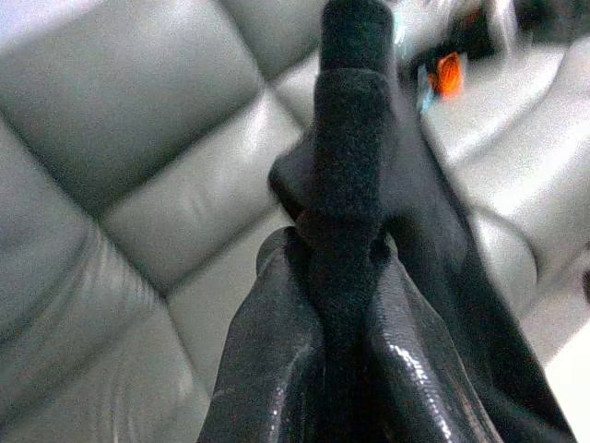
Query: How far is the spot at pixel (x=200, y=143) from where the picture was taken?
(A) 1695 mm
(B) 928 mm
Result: (B)
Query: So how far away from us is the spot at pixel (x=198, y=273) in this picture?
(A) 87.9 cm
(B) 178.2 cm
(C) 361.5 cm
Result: (A)
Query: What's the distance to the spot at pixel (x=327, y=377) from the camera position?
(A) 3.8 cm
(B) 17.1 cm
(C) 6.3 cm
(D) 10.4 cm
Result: (C)
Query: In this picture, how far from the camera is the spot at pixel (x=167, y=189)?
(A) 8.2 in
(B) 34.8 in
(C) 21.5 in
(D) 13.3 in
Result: (B)
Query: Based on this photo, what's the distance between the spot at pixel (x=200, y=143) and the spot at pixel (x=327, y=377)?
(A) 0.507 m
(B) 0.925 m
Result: (B)
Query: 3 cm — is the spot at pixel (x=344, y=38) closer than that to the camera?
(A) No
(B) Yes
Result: (A)
